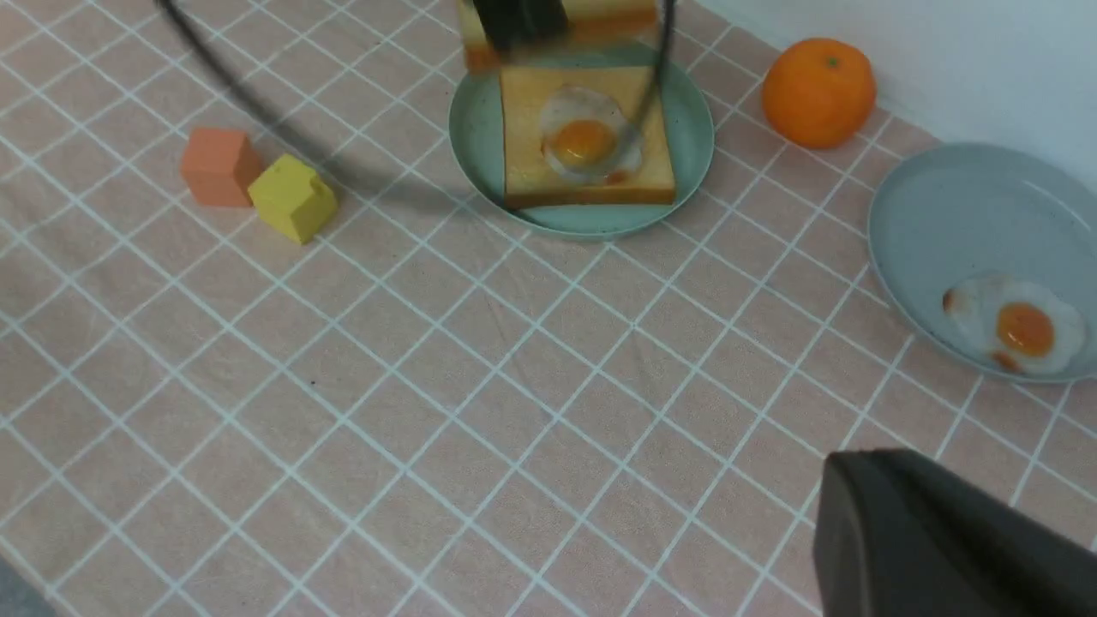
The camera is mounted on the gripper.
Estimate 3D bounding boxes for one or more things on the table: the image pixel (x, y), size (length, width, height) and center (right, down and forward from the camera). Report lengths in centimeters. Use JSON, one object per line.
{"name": "yellow block", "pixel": [290, 195], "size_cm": [3.9, 3.8, 3.5], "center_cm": [-16.2, -6.7, 50.6]}
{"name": "orange block", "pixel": [218, 166], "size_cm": [3.8, 3.7, 3.6], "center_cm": [-21.0, -8.9, 51.5]}
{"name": "orange fruit", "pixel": [819, 92], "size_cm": [6.7, 5.7, 5.8], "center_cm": [18.9, -14.4, 55.2]}

